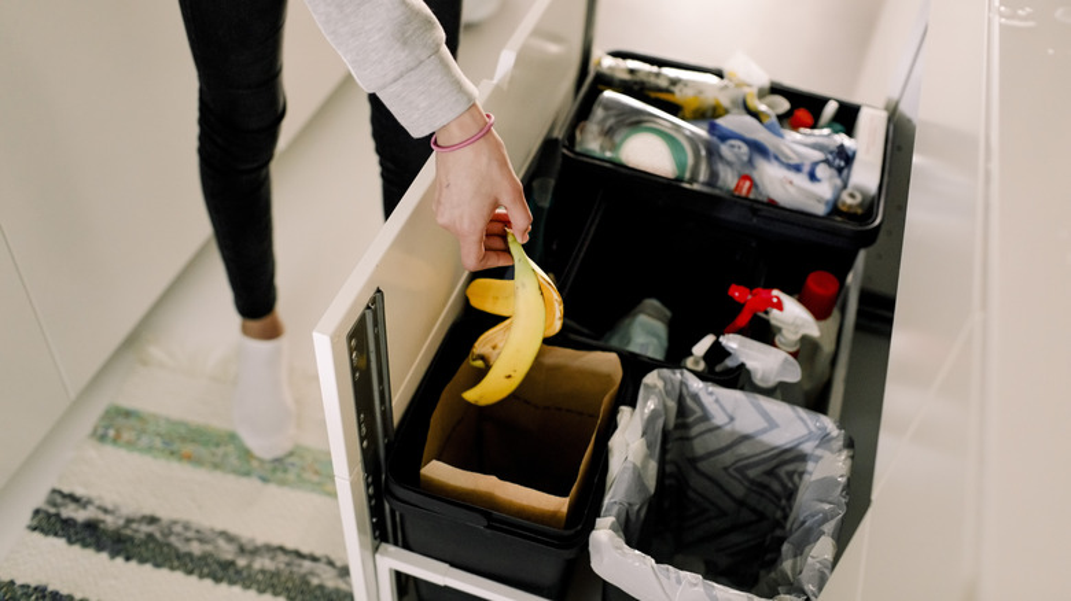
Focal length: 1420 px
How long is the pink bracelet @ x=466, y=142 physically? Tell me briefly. Around 0.06 m long.
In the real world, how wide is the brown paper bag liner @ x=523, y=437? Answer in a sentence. I'd put it at 0.21 m.
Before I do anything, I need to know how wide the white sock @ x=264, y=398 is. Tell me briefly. About 0.08 m, judging by the image.
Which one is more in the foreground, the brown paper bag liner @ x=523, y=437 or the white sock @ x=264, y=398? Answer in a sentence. The closer one is the brown paper bag liner.
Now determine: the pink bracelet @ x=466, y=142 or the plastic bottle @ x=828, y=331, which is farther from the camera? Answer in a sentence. The plastic bottle is deeper.
